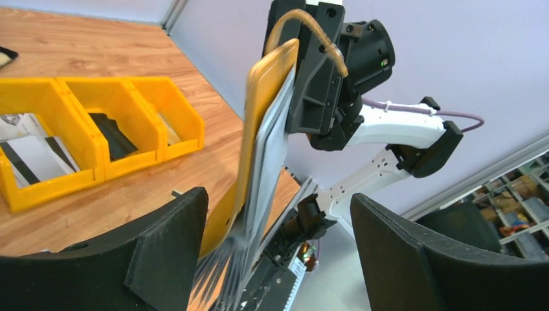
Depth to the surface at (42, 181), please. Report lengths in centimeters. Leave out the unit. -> 37.5
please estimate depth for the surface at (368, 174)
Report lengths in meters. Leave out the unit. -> 0.561
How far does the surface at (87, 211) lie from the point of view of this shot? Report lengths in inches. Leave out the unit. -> 17.0
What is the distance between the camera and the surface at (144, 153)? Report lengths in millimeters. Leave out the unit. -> 551
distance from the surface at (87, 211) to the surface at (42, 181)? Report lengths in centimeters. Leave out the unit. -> 8.0
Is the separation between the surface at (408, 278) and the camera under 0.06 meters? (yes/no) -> No.
